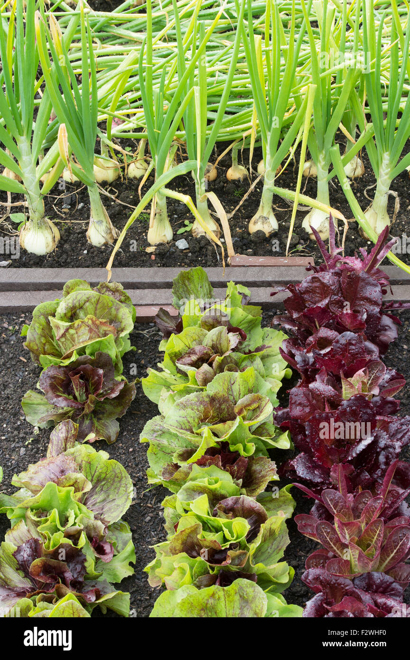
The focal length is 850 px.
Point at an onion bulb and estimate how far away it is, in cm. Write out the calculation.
Position in the image: (99, 221)
Edge pixels: (93, 185), (103, 244)
Size in pixels = √((103 - 93)² + (244 - 185)²) = 60 px
Physical size ≈ 14.8 cm
Depth = focal length × physical size / size in pixels = 850 × 14.8 / 60 = 209.7 cm
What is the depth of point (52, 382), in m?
1.784
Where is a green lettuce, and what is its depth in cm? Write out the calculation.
Position in the image: (223, 602)
Edge pixels: (155, 604), (301, 608)
Size in pixels = √((301 - 155)² + (608 - 604)²) = 146 px
Physical size ≈ 23.7 cm
Depth = focal length × physical size / size in pixels = 850 × 23.7 / 146 = 138.0 cm
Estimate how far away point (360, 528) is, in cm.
143.3
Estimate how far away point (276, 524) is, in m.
1.497
